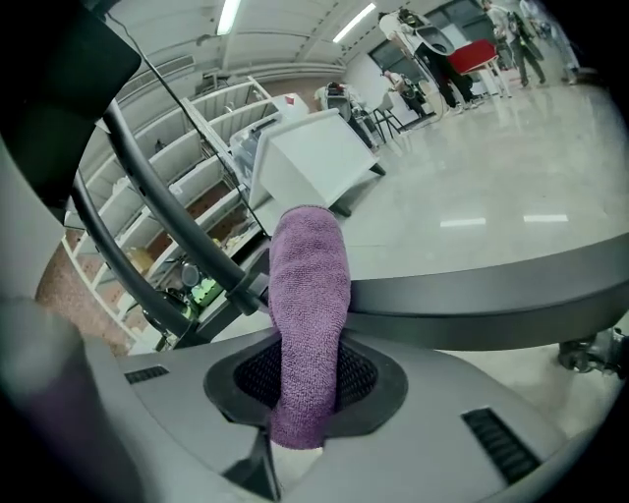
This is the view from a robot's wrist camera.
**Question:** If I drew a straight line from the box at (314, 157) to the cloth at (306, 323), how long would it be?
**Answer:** About 0.585 metres.

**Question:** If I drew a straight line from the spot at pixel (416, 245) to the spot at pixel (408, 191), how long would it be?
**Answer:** About 0.265 metres.

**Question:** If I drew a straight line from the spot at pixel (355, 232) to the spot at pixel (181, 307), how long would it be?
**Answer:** About 1.260 metres.

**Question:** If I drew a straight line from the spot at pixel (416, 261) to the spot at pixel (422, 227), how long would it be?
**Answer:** About 0.093 metres.

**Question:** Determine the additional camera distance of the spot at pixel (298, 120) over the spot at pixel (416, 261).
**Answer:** 0.271 metres more distance.

